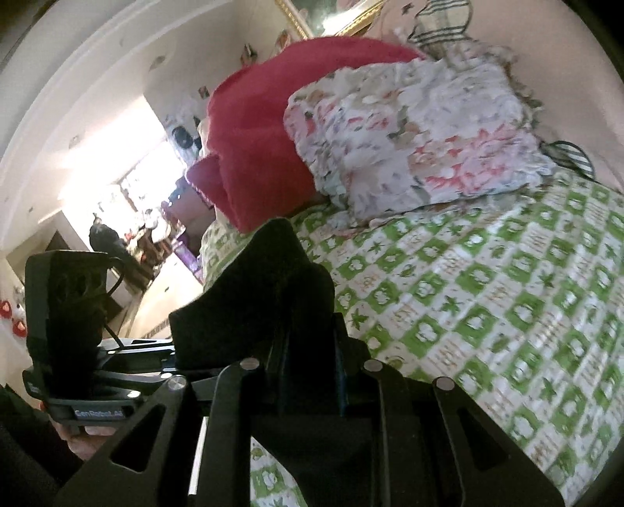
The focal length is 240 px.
> the point at 137,420 further than 20 mm from cam
True or false?
true
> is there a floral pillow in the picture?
yes, there is
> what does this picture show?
a tilted view of a bed with pillows on it, seen past a dark gripper, with a bright area of the room in the background.
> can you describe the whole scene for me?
a black gripper is held out over a bed covered with a patterned sheet, with several pillows piled at the far end. the view is tilted, and on the left a hand holds the device while the room opens out to a bright, cluttered area. there's also a gold-edged frame at the top.
> Is the point at pixel 257,296 less than 50 mm from the camera? True or false?
false
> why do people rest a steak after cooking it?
so it keeps more of its juices
